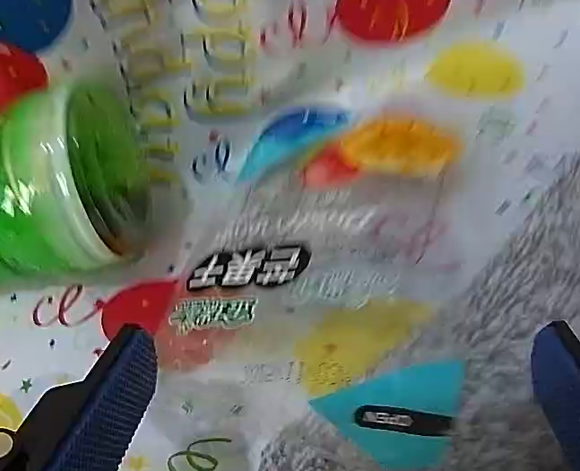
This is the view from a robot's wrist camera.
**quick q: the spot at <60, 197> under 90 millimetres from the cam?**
No.

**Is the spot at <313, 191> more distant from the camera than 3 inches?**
Yes.

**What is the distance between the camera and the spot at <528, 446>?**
11.7 centimetres.

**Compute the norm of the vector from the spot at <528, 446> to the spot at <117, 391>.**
9.3 centimetres.

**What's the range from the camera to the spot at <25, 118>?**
16.3 centimetres.

